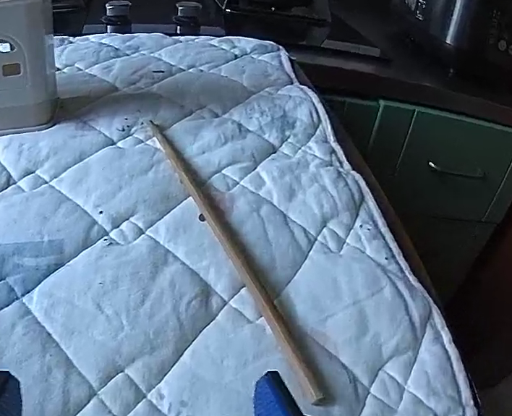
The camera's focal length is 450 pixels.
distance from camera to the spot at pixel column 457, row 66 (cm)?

About 72.4 centimeters.

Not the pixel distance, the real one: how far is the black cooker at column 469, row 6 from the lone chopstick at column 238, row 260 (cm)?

About 69.1 centimeters.

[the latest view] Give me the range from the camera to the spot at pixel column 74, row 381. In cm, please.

About 16.0 centimeters.

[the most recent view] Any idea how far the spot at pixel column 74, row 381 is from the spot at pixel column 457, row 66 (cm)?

About 79.3 centimeters.

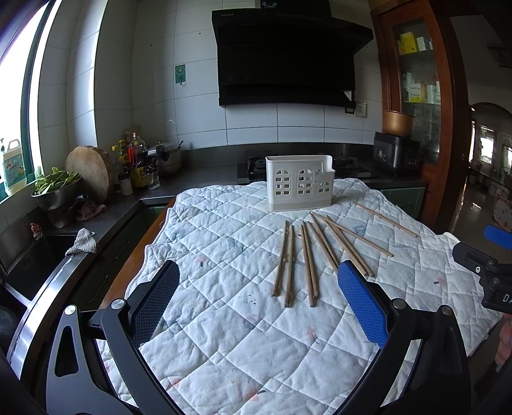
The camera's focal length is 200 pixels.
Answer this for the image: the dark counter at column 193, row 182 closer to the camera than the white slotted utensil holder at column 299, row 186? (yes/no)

No.

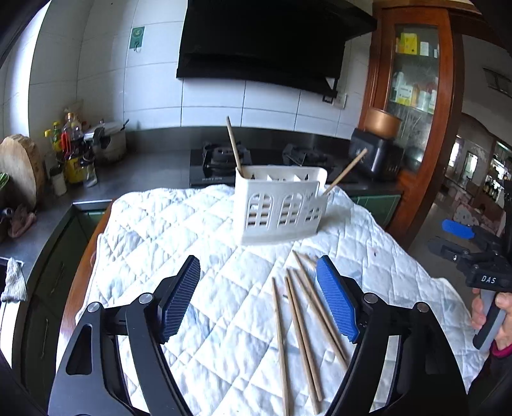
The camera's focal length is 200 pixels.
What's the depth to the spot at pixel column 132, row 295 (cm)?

About 24.6 centimeters.

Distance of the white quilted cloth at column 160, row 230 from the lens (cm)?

About 38.7 centimeters.

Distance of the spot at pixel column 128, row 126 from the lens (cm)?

About 81.8 centimeters.

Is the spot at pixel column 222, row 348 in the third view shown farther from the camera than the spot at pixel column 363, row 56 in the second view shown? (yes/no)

No.

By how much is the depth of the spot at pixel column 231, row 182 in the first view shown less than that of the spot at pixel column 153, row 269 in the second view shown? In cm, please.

5.0 centimeters.

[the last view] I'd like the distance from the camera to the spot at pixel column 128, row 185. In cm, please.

About 58.4 centimeters.

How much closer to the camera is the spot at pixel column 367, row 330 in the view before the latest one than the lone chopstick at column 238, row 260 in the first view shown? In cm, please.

16.1 centimeters.

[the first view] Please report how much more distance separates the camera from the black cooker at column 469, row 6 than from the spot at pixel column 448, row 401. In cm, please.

About 46.6 centimeters.

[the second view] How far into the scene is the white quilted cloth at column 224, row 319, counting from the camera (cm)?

About 24.2 centimeters.

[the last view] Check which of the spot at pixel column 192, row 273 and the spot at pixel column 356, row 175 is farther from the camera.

The spot at pixel column 356, row 175.

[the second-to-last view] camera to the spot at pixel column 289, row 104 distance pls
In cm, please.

About 114.2 centimeters.

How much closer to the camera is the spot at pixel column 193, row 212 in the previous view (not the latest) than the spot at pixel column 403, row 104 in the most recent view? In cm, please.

31.4 centimeters.

